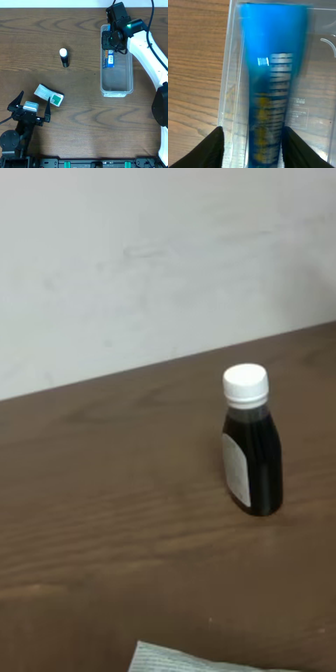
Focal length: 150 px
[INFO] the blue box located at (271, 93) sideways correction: Right: 1.1 centimeters
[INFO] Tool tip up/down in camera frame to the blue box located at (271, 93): Up
